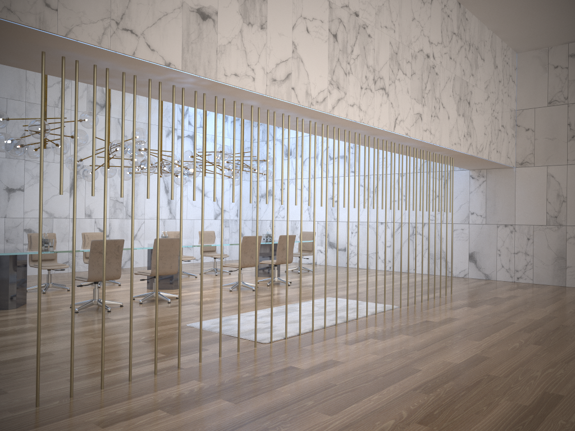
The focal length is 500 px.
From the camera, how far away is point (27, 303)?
7.37m

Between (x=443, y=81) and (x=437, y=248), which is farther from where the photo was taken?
(x=437, y=248)

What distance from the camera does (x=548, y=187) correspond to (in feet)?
34.2

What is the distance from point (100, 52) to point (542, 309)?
23.0 feet

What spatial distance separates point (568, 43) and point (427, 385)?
921 cm

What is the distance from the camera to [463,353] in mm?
4945

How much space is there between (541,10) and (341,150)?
619 cm

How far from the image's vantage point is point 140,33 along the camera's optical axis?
3.72 meters

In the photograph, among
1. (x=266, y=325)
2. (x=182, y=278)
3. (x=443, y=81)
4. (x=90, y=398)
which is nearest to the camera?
(x=90, y=398)

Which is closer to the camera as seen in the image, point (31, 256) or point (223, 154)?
point (223, 154)

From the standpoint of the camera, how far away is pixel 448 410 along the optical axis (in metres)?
3.46

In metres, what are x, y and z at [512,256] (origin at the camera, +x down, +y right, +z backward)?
(0.90, 4.92, -10.87)

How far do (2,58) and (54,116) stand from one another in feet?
26.6

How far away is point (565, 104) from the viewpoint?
10253 millimetres

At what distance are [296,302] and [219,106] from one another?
12.1 ft

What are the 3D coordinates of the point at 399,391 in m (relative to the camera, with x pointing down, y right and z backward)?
(1.36, 0.86, -3.82)

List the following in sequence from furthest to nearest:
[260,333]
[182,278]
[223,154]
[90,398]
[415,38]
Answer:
[182,278]
[415,38]
[260,333]
[223,154]
[90,398]

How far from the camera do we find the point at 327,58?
18.1 ft

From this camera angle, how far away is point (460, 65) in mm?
8447

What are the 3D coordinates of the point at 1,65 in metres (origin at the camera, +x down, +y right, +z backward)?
(-3.12, -5.95, -10.35)

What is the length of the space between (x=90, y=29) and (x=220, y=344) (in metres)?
2.90

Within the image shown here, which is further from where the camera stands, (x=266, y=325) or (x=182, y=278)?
(x=182, y=278)

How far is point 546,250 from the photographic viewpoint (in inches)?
411
